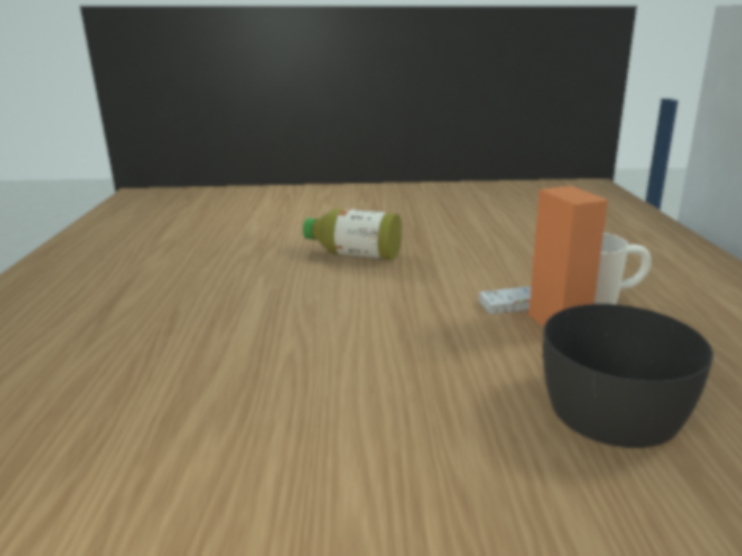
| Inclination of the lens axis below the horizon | 23 deg |
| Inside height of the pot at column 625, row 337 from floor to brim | 64 mm |
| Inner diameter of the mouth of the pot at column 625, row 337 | 124 mm |
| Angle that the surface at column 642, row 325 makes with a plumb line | 4 deg |
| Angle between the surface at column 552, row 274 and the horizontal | 90 deg |
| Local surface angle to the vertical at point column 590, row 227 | 0 deg |
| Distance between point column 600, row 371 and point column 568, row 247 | 119 mm |
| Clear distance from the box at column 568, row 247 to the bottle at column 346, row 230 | 213 mm |
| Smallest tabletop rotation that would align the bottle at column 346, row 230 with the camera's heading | 70 deg |
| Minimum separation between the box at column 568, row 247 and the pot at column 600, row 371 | 56 mm |
